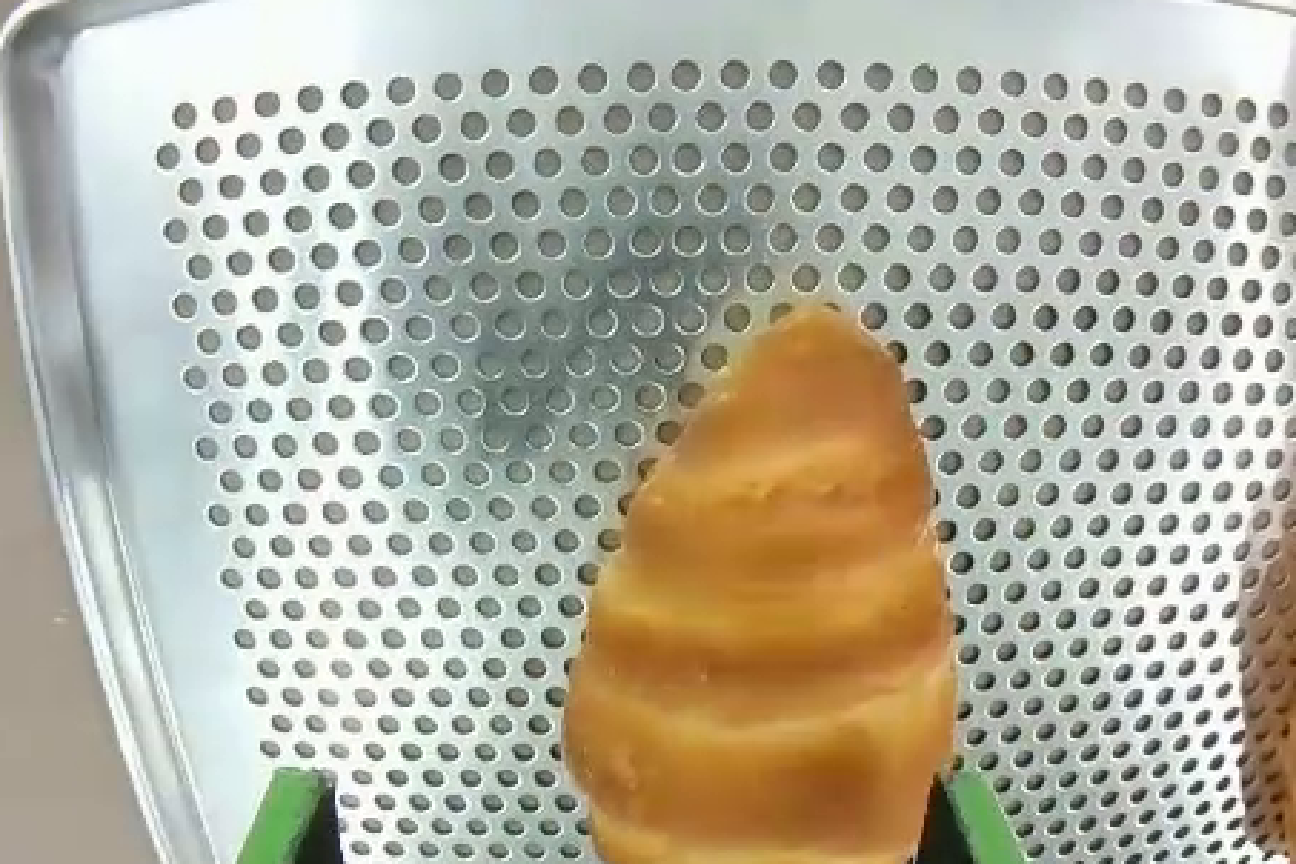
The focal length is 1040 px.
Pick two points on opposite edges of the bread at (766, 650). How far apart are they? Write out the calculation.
Actual size ≈ 6.5 cm
Edge pixels: (596, 584), (950, 723)
Size in the image = √((950 − 596)² + (723 − 584)²) = 380 px
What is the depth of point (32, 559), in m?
0.20
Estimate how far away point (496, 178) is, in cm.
17.2
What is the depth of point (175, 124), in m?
0.17
